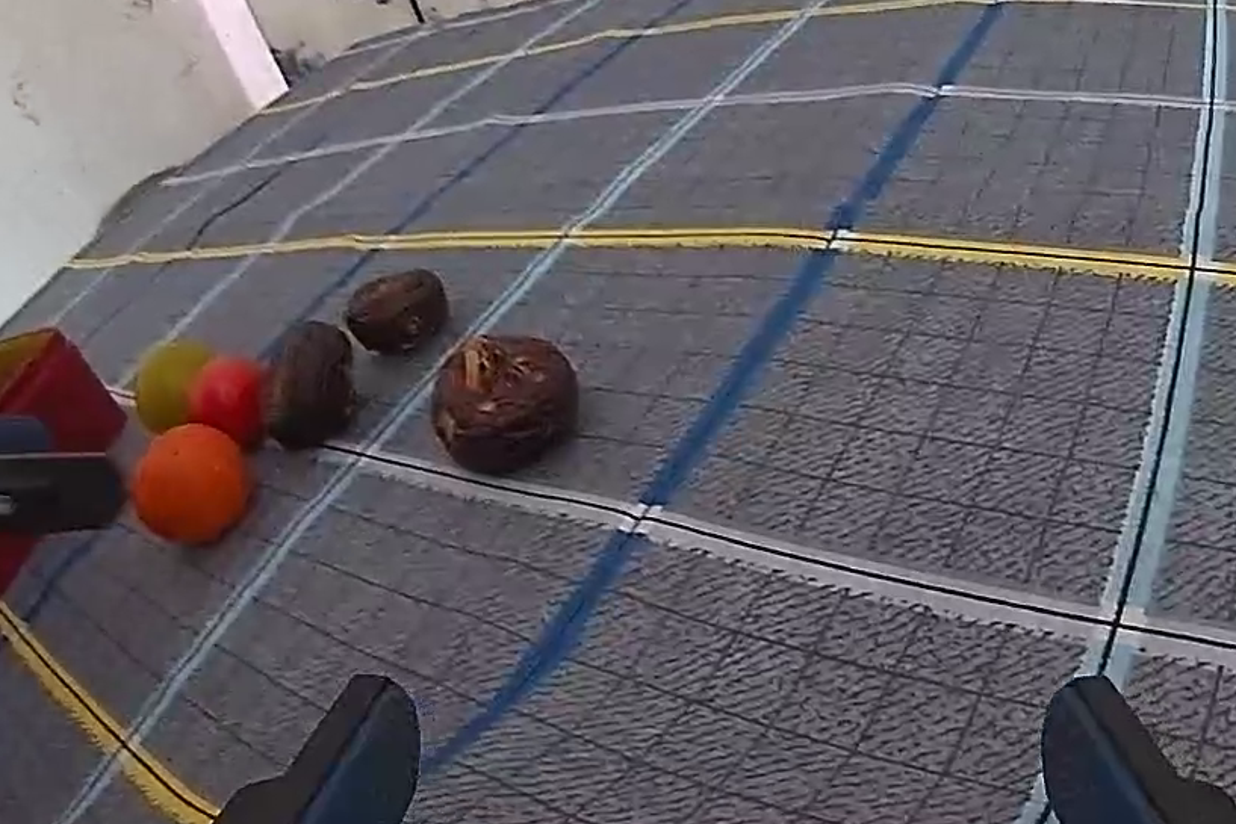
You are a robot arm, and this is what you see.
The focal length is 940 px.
Query: Depth estimate for the dark brown fruit at (504, 396), please. Give it in cm. Round it. Write numbers in words.
Result: Twenty-two centimetres
Query: Width of the dark brown fruit at (504, 396) please. Give it in cm. Round it. Write numbers in words.
Result: Four centimetres
Query: Quick check: how far is the green fruit at (176, 362) from the dark brown fruit at (504, 396)? Give it in cm. Round it. Write numbers in words.
Result: Fifteen centimetres
